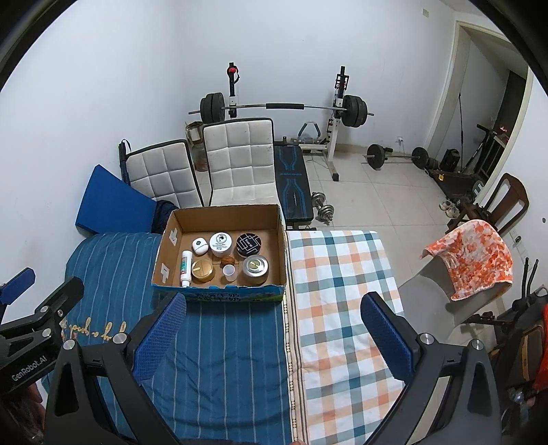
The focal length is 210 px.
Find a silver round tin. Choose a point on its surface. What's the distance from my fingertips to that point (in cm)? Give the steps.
Where the fingertips would meet: at (274, 290), depth ≈ 12.9 cm
Silver round tin: at (256, 265), depth ≈ 55.0 cm
Forward = object depth − fingertip depth = 55.0 − 12.9 = 42.1 cm
Right of the fingertips ≈ -4.6 cm
Down from the fingertips ≈ 5.0 cm
Straight-line distance = √(forward² + right² + down²) = √(42.1² + (-4.6)² + 5.0²) = 42.6 cm
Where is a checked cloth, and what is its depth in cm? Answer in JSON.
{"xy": [343, 388], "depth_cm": 39.6}
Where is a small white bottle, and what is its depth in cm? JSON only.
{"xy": [187, 255], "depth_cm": 59.1}
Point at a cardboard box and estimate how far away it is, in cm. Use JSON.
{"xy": [187, 224], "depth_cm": 65.4}
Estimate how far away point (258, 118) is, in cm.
104.9
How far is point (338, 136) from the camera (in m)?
2.19
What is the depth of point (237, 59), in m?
1.43
